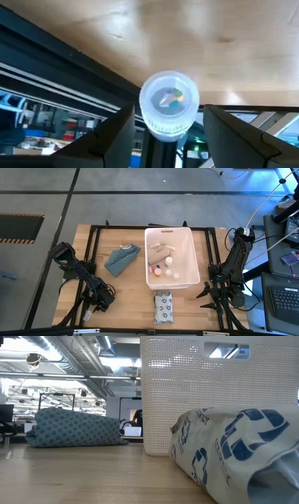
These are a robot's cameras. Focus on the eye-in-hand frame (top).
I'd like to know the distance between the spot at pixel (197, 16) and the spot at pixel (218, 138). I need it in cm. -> 4.9 cm
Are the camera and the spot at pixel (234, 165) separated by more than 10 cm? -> Nope
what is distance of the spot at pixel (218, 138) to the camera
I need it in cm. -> 8.5 cm
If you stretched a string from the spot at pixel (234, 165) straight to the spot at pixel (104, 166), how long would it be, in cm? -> 4.5 cm
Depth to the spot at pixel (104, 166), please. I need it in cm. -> 5.7 cm
